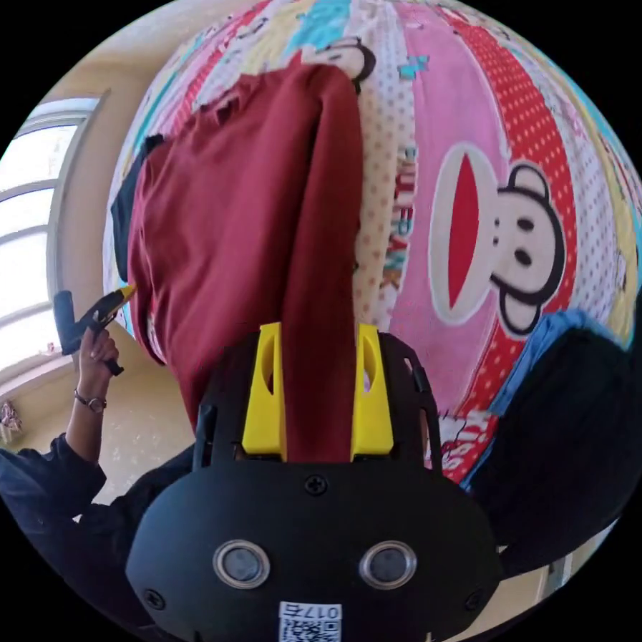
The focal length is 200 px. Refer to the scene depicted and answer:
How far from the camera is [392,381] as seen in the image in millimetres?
80

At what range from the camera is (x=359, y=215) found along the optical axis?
7.23 inches

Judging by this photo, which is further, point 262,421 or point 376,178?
point 376,178

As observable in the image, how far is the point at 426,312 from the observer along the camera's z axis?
18.1cm

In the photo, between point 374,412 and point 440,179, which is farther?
point 440,179

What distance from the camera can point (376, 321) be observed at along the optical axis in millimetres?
201

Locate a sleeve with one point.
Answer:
(323, 267)

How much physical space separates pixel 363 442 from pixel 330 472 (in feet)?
0.060

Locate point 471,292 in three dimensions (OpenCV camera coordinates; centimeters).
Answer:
(14.3, -2.9, 16.0)

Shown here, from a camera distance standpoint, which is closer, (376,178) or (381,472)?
(381,472)

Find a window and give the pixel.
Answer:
[15,245]

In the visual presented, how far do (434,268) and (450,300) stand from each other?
34 millimetres

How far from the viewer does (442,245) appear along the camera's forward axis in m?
0.164

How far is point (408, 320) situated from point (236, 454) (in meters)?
0.183

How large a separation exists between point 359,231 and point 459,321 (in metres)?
0.132

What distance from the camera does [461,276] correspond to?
162mm

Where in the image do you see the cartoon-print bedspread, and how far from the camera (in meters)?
(466, 223), 0.150 meters

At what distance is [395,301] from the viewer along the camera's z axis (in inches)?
7.53

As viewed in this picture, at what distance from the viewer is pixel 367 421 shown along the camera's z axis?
66 millimetres

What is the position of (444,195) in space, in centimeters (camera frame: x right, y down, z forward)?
(11.9, -12.4, 15.4)
